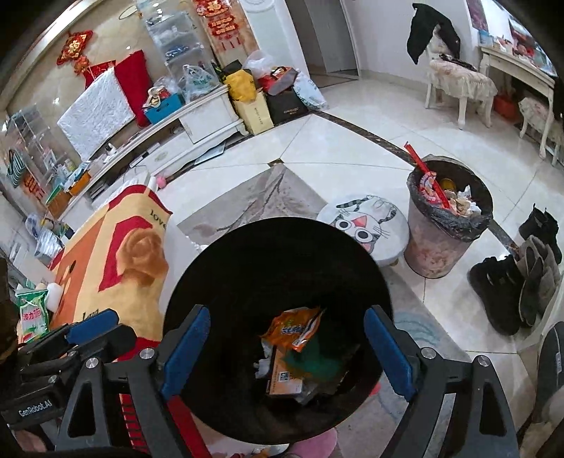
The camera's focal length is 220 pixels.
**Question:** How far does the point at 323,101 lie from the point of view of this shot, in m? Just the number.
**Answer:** 1.531

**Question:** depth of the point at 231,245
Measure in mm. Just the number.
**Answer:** 227

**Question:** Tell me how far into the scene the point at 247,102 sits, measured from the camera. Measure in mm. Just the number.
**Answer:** 1359

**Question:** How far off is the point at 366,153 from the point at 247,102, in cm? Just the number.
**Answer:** 98.6

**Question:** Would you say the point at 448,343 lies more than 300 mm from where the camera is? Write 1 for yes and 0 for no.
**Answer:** 1

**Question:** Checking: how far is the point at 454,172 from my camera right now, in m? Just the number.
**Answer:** 0.465

